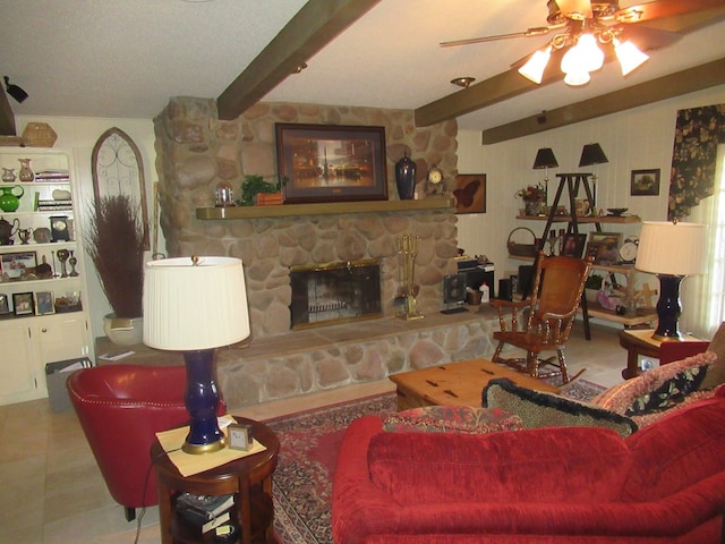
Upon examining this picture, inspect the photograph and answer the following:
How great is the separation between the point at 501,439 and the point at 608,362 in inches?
144

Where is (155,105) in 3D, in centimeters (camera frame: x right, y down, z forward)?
(-160, -128, 387)

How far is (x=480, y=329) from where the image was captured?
4.65m

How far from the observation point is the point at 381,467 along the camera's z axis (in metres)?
1.20

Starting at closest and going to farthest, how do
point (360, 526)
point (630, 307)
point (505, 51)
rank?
point (360, 526) → point (505, 51) → point (630, 307)

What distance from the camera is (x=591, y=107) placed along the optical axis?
454 cm

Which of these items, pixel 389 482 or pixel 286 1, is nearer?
pixel 389 482

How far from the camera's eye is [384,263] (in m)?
4.66

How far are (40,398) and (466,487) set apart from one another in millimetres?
3930

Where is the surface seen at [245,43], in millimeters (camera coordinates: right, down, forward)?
(-609, -1186, 2602)

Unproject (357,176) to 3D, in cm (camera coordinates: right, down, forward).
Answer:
(-5, -85, 444)

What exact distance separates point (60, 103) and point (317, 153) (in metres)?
1.93

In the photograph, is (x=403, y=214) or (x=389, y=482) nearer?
(x=389, y=482)

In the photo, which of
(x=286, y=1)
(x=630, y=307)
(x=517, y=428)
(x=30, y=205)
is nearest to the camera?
(x=517, y=428)

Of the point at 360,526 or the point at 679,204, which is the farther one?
the point at 679,204

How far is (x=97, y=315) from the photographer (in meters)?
4.37

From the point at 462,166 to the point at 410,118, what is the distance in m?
1.57

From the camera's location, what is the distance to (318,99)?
13.3 ft

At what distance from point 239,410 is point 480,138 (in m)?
4.26

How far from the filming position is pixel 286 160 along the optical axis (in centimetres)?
412

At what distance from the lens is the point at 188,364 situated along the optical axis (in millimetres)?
1862

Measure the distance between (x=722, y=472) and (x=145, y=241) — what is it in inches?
163

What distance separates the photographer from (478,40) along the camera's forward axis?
221 centimetres
